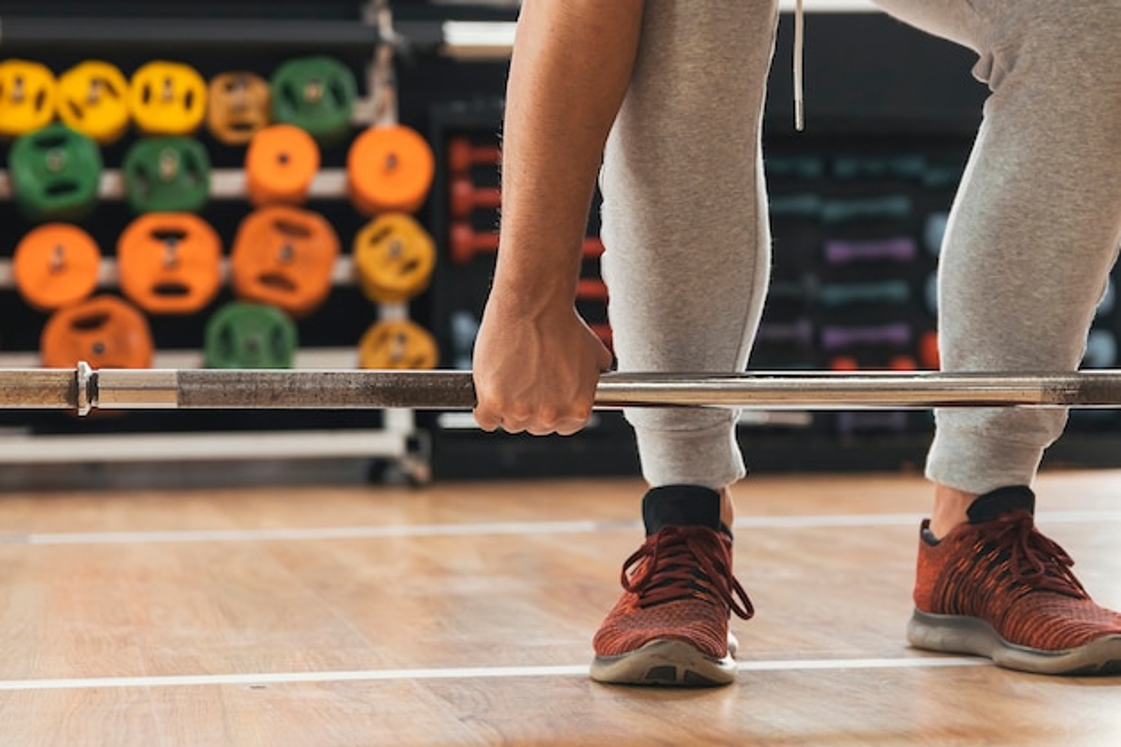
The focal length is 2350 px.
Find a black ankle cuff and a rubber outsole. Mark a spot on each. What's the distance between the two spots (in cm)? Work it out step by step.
Black ankle cuff: pixel (681, 507), depth ~ 190.2 cm
Rubber outsole: pixel (665, 667), depth ~ 182.1 cm
Offset in the image plane ~ 12.0 cm
Depth offset = 190.2 - 182.1 = 8.1 cm
Straight-line distance = sqrt(offset in the image plane**2 + depth offset**2) = sqrt(12.0**2 + 8.1**2) = 14.5 cm
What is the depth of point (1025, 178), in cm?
193.0
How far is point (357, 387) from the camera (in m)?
1.864
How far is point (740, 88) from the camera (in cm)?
186.8
